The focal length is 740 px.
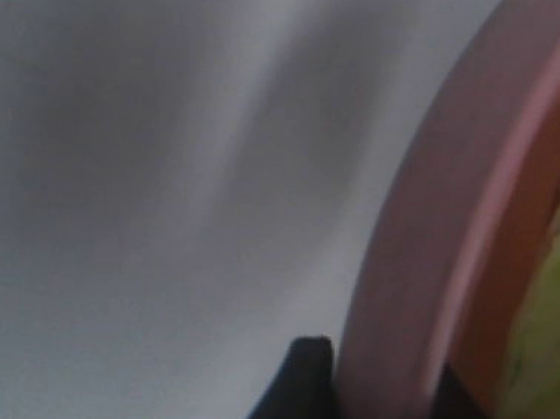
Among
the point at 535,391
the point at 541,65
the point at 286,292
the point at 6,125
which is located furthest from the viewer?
the point at 286,292

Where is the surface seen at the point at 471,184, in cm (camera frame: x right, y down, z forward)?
(2.2, -0.3, 8.1)

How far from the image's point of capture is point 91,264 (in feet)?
0.672

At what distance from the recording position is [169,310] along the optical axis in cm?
22.0

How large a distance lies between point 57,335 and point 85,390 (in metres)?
0.018

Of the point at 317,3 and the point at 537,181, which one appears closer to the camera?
the point at 537,181

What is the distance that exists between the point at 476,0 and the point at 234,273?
0.452 ft

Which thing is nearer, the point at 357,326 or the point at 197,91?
the point at 357,326

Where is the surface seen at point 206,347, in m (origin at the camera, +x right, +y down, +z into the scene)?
(-0.022, 0.042, 0.229)

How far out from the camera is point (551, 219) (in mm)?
117

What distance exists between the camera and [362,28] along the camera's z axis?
0.800 ft

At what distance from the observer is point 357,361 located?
9.1 cm

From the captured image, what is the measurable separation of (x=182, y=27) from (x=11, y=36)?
0.045m

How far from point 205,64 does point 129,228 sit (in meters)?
0.051

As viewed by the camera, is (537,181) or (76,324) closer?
(537,181)

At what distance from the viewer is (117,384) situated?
21.5cm

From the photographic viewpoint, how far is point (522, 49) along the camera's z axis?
8.7 cm

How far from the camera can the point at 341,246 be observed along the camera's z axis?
252mm

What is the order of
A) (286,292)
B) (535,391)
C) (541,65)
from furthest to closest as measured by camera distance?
(286,292), (535,391), (541,65)

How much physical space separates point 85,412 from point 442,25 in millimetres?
174

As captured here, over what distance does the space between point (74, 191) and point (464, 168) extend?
0.138 meters

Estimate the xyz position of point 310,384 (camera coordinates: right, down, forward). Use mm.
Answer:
(4, 23, 98)

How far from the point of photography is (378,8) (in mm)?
247
